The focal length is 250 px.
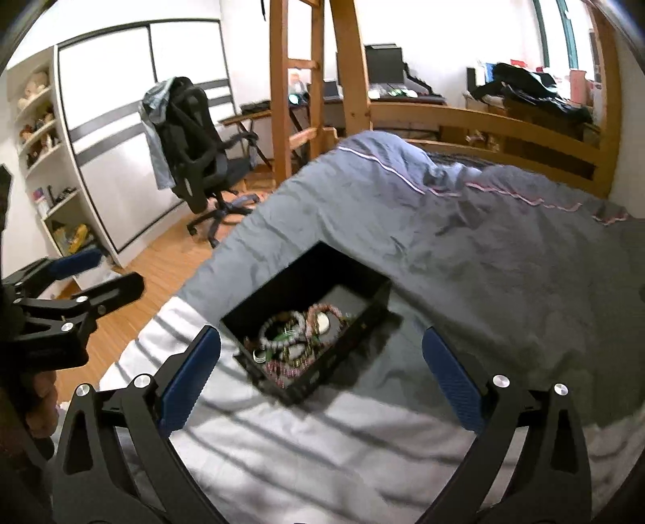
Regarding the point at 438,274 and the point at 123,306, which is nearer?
the point at 123,306

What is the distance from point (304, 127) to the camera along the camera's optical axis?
1.946 m

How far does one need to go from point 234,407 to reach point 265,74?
2636mm

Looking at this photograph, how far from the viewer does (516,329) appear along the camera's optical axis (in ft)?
0.806

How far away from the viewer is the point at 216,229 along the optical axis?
4.977 feet

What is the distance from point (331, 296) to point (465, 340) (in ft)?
0.632

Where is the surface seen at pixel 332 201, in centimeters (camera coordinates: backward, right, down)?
(-46.6, 1.9, -11.3)

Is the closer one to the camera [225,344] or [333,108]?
[225,344]

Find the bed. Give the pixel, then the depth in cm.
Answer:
(484, 250), 36.1 cm

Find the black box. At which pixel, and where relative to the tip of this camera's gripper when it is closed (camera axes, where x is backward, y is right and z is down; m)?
(365, 319), offset (-0.142, 0.047, 0.029)

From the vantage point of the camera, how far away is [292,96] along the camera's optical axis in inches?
59.90

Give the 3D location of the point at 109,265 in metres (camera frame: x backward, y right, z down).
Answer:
(-1.483, -1.735, 0.038)

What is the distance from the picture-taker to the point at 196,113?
104.5 cm

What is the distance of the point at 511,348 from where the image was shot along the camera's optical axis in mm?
219

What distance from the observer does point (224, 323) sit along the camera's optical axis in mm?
268

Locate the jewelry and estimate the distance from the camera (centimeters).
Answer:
[300, 337], 30.7 centimeters

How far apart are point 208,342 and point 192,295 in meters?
0.269

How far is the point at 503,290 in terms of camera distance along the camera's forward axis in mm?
299

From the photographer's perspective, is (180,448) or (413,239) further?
(413,239)

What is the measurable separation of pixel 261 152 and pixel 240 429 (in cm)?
257.5
